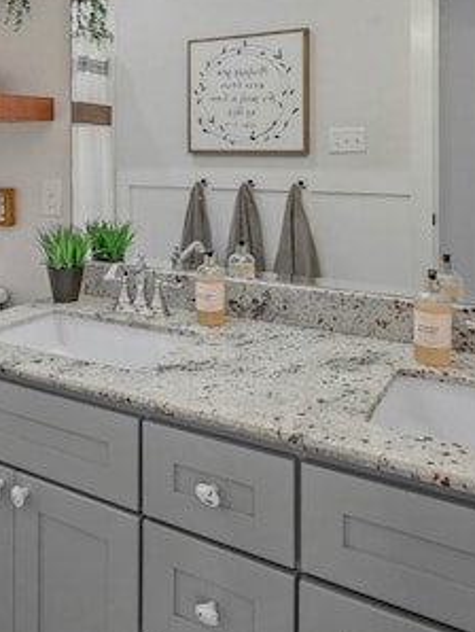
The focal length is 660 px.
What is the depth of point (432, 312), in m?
1.318
